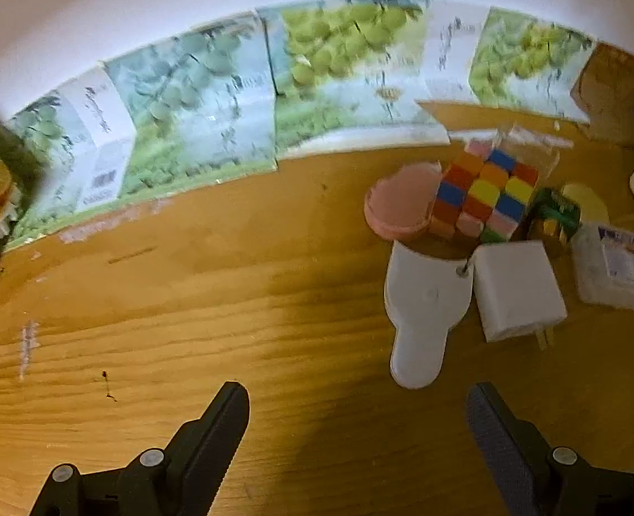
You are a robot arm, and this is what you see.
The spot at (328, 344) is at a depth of 20.5 centimeters.
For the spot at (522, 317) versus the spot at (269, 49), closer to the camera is the spot at (522, 317).
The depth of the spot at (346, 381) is 19.3 centimeters.
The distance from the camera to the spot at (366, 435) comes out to 17.7 centimeters.
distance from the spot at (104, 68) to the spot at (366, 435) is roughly 38.0 centimeters
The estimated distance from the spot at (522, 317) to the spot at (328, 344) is 11.9 centimeters.
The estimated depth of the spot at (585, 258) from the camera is 19.5 centimeters.
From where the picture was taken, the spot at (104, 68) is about 24.8 centimeters away.
